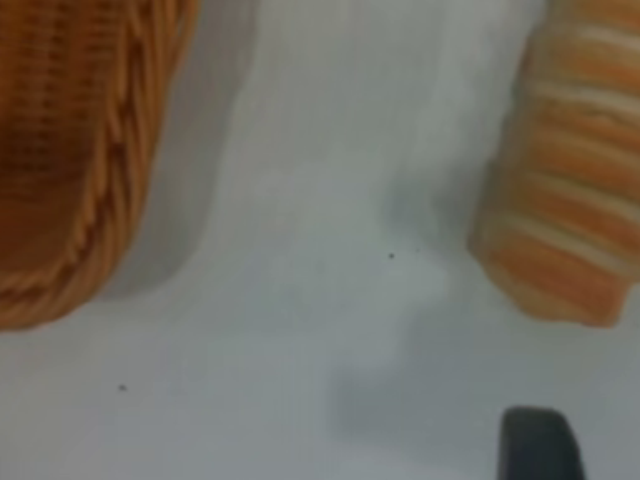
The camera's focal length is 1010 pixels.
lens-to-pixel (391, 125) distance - 35 centimetres
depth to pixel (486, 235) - 32 centimetres
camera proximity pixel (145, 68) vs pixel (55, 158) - pixel (145, 68)
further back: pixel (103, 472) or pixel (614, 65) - pixel (103, 472)
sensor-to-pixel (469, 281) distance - 35 centimetres
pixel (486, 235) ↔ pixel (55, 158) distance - 15 centimetres
